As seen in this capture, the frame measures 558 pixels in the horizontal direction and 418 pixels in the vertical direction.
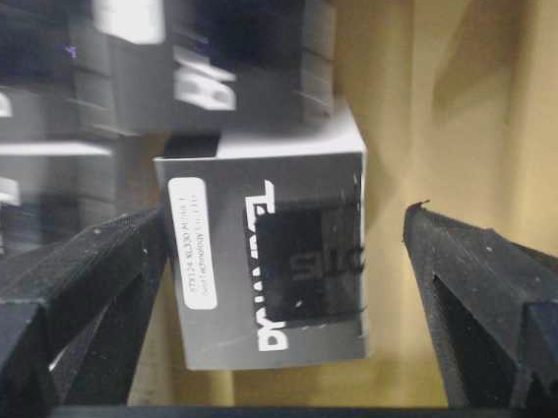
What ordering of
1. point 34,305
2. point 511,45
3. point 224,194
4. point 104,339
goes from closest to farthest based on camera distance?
1. point 34,305
2. point 104,339
3. point 224,194
4. point 511,45

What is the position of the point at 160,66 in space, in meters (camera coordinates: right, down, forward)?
(-0.025, -0.030, 0.133)

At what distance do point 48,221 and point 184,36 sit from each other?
0.054 metres

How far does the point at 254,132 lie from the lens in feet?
0.456

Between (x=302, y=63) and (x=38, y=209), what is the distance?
6.8 centimetres

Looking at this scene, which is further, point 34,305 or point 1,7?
point 1,7

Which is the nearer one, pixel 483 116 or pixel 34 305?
pixel 34 305

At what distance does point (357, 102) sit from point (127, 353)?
0.330 ft

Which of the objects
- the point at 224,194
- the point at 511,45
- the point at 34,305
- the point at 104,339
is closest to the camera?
the point at 34,305

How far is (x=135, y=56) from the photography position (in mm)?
133

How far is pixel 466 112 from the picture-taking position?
7.49 inches

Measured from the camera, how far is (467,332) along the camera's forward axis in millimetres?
126

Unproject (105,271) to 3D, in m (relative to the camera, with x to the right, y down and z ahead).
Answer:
(-0.030, 0.011, 0.110)

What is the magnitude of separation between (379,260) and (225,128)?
3.57 inches

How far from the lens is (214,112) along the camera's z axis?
5.41 inches

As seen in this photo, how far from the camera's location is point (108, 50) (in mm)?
132

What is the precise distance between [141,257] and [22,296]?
43mm

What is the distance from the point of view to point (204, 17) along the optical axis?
0.130 meters

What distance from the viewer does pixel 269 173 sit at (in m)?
0.136

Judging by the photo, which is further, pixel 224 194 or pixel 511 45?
pixel 511 45

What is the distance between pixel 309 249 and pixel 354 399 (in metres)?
0.124

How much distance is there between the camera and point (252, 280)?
0.134 metres

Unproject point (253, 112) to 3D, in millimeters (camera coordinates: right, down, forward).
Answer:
(-6, -21, 138)
